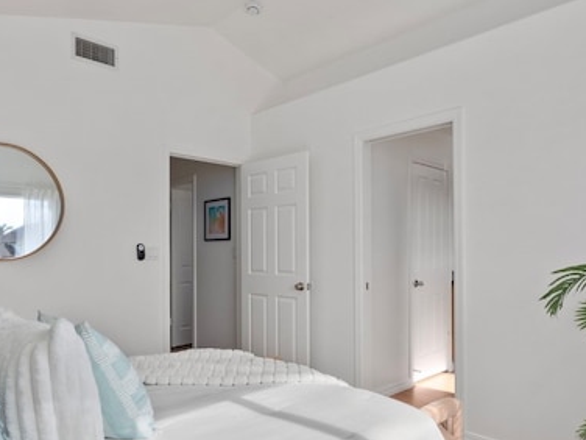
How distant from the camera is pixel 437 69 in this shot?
10.7 ft

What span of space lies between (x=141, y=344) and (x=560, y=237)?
9.45 feet

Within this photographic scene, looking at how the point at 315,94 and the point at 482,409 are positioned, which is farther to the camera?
the point at 315,94

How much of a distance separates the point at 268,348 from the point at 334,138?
1898mm

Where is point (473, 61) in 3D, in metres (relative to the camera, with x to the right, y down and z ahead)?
(1.12, -0.98, 3.09)

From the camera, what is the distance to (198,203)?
5.43 metres

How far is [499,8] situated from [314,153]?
5.22 feet

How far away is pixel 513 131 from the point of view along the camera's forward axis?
290 cm

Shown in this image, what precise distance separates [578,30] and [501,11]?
2.02ft

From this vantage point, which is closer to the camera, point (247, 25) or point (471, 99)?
point (471, 99)

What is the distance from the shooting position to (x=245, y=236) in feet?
14.3

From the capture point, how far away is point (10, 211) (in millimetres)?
2911

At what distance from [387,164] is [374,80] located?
73 cm

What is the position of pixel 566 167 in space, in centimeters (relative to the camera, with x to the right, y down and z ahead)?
(148, -27, 268)

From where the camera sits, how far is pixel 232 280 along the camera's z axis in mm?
4937

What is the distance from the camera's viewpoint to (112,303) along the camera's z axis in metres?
3.34

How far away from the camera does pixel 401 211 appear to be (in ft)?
13.6

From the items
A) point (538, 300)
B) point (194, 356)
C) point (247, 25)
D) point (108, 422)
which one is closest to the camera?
point (108, 422)

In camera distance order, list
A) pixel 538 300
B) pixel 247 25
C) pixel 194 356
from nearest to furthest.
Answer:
pixel 194 356
pixel 538 300
pixel 247 25

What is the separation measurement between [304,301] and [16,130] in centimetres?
246

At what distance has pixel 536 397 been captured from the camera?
8.80 ft

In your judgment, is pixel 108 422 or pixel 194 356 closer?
pixel 108 422

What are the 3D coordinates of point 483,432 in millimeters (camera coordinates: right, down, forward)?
(1165, 1312, 2861)
